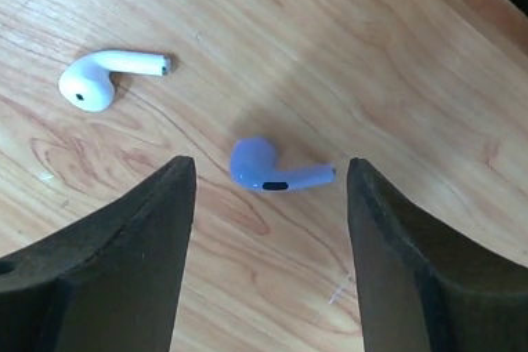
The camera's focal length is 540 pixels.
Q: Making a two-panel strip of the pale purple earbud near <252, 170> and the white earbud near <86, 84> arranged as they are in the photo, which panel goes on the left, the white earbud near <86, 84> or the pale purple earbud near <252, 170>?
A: the white earbud
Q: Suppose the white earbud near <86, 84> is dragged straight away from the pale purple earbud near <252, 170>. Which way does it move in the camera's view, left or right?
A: left
